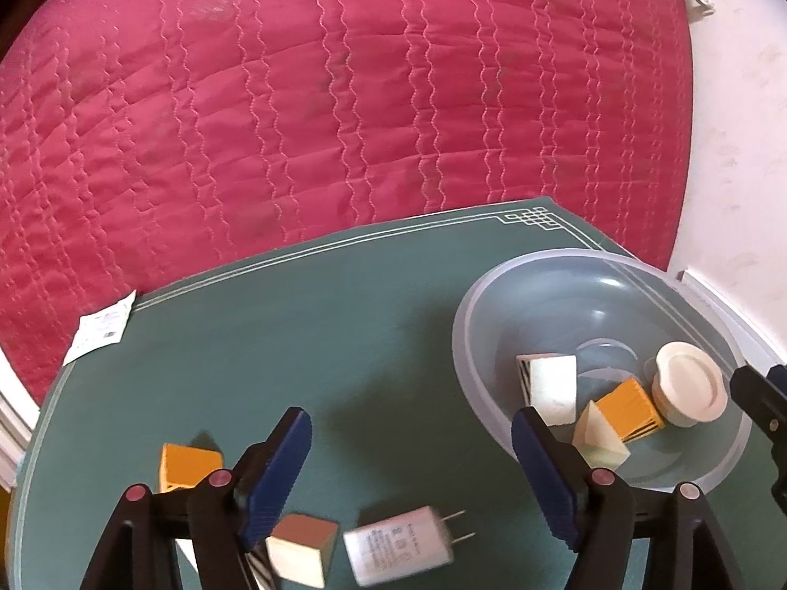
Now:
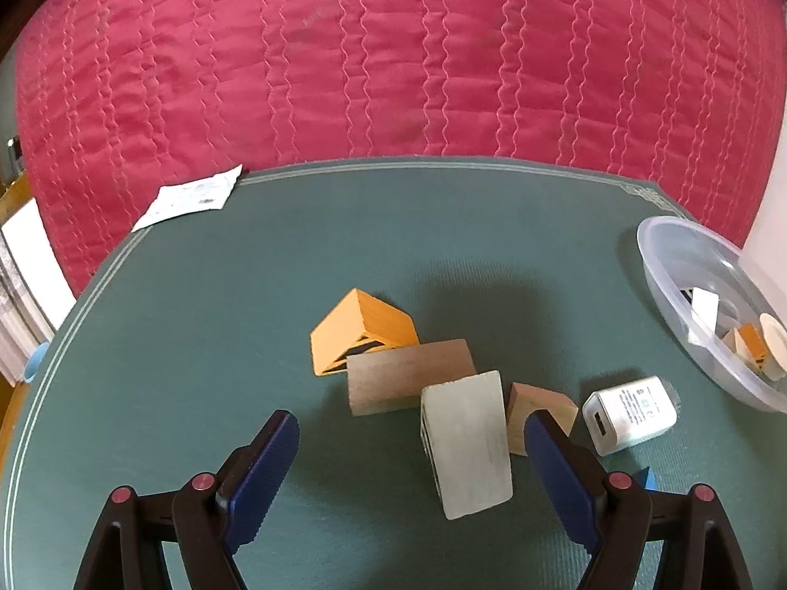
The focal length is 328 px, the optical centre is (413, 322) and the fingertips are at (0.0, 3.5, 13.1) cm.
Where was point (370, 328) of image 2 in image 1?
[170, 477]
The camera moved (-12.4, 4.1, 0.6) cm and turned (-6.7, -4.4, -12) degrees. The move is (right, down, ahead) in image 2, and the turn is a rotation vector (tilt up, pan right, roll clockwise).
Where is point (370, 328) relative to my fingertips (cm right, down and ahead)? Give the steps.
Same point in image 1: (170, 477)
Lens distortion: too large to triangulate
Estimated depth ~ 15.0 cm
Right of the camera = (x - centre x) * depth / focal length = (370 - 413) * 15.0 / 328 = -2.0 cm
Down from the camera = (y - centre y) * depth / focal length = (328 - 322) * 15.0 / 328 = 0.3 cm
Offset = (right, down, depth) - fingertips = (-2.0, 0.3, 15.0) - (0.0, 3.5, 13.1) = (-2.0, -3.2, 1.9) cm
Between the fingers? no
